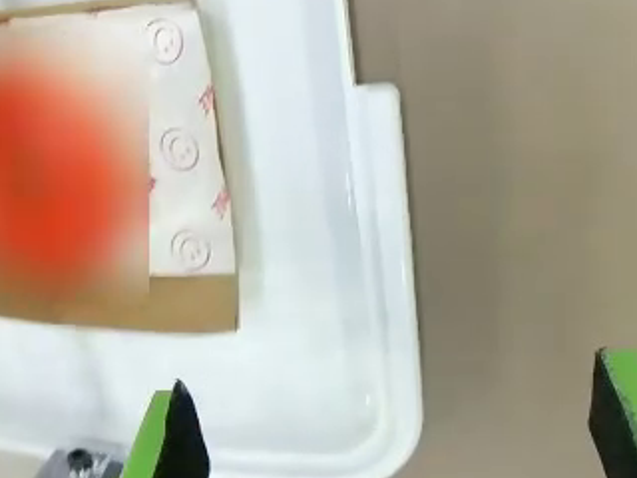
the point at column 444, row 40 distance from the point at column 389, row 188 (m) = 0.059
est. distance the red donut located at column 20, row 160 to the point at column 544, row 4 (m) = 0.210
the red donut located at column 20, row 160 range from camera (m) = 0.270
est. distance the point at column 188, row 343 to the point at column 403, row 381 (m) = 0.101
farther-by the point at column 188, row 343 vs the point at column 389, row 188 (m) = 0.070
